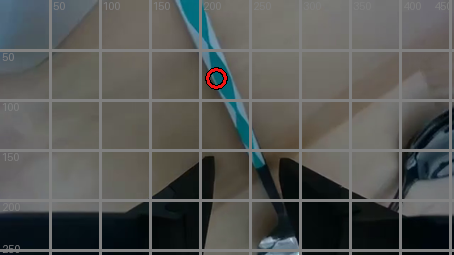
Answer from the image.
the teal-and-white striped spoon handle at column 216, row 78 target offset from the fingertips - Left 1.5 centimetres, up 4.2 centimetres and forward 0.3 centimetres
